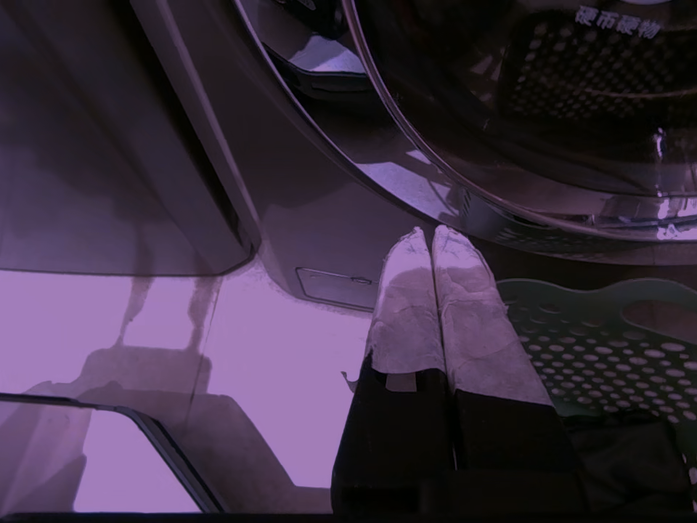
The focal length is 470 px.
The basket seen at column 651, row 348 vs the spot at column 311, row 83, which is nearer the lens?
The spot at column 311, row 83
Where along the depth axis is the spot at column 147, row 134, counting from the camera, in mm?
427 mm
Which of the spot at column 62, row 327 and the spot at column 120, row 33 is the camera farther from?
The spot at column 62, row 327
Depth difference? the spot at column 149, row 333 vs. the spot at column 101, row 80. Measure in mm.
330 mm
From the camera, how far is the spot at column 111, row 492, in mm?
379 mm
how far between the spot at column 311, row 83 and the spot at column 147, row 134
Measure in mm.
216 mm
